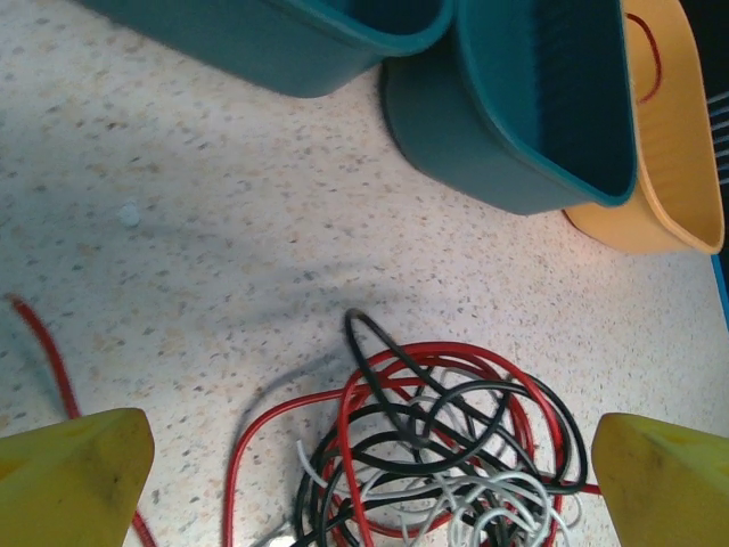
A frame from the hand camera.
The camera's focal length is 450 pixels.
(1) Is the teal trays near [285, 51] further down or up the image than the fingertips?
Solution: The teal trays near [285, 51] is further up in the image.
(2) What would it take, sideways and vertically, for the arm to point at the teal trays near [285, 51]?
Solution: Needs 0.031 meters to the left and 0.072 meters up to point at the teal trays near [285, 51].
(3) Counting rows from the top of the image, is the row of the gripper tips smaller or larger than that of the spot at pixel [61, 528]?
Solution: The row number is smaller for the gripper tips.
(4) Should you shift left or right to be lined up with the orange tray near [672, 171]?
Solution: Should be right.
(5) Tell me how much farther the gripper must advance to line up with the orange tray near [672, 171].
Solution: Still 0.333 meters.
